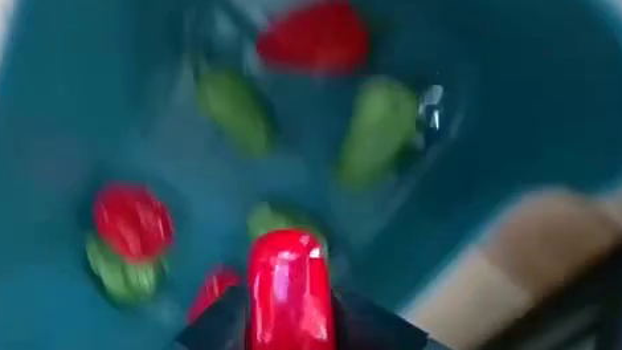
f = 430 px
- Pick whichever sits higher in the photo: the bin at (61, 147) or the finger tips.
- the bin at (61, 147)
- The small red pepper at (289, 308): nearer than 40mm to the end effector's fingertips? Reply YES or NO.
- YES
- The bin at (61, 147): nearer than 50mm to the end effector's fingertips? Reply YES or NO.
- NO
